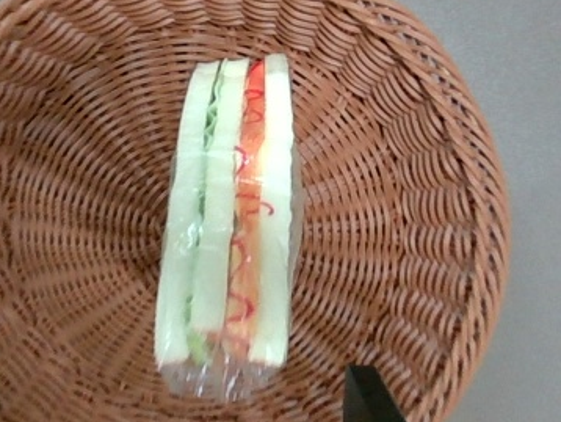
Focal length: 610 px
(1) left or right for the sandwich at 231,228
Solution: Right.
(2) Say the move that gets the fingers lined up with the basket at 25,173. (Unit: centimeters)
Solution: Left: 9.1 cm and up: 2.7 cm.
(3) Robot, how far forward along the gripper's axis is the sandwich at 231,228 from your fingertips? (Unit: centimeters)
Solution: 7.9 cm.
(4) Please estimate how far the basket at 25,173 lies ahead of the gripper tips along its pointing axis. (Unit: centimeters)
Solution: 17.8 cm.
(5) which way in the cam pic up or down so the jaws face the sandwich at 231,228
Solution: Up.
